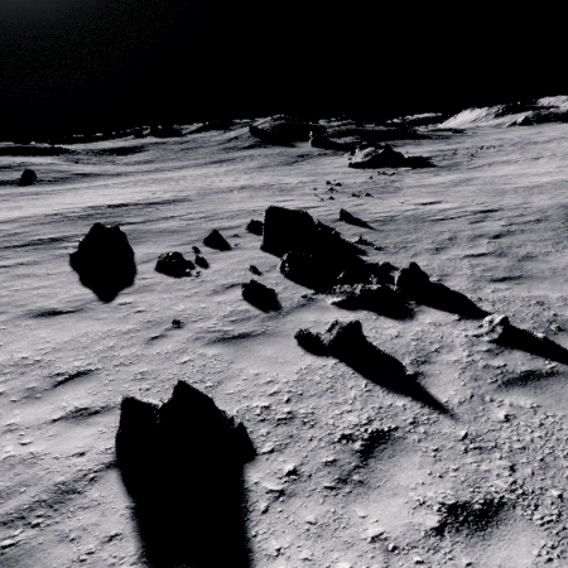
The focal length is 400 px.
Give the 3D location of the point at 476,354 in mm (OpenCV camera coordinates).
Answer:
(2660, 951, 5472)

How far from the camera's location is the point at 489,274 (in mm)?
8716

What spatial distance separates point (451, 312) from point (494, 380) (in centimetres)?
220

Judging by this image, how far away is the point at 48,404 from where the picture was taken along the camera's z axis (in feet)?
16.8

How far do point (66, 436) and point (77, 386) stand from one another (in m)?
1.09

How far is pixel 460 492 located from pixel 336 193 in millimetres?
21106

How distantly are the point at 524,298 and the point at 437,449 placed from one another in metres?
4.73

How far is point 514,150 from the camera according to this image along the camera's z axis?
40.9m

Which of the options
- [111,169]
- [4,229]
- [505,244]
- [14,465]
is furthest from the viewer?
[111,169]

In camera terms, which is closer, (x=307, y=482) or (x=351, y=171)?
(x=307, y=482)

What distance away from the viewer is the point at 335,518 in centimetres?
322

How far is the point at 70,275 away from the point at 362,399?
9.32 meters

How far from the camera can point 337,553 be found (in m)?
2.93

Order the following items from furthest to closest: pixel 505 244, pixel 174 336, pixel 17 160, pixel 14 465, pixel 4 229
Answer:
1. pixel 17 160
2. pixel 4 229
3. pixel 505 244
4. pixel 174 336
5. pixel 14 465

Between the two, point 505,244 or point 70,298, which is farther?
point 505,244

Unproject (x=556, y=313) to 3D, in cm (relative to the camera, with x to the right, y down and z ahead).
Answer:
(454, 48, 653)

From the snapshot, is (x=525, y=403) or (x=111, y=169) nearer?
(x=525, y=403)

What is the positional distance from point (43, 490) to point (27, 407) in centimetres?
171

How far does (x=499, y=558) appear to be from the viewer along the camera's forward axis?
9.20 feet

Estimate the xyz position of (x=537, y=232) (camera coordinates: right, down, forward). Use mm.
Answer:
(7682, -1569, 11778)

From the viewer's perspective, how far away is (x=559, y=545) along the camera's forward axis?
286 cm

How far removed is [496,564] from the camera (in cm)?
276

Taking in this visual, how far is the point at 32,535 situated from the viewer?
10.7 feet
